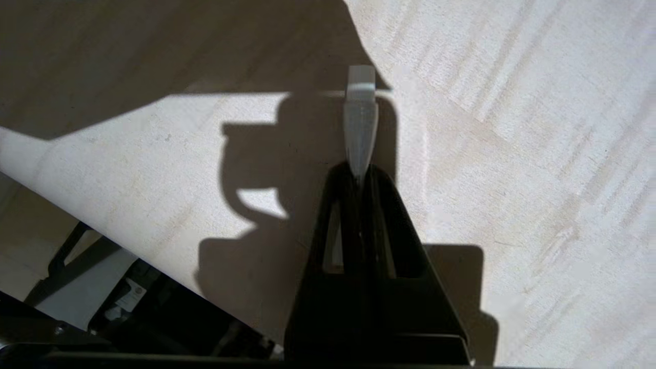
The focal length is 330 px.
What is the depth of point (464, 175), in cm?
12.8
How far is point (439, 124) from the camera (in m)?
0.12
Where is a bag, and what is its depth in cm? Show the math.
Location: (360, 118)
Edges: (360, 65), (360, 186)
Apparent span = 186 - 65 = 121 px
Actual span ≈ 4.3 cm
Depth = focal length × actual span / apparent span = 330 × 4.3 / 121 = 11.7 cm
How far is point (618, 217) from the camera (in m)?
0.13
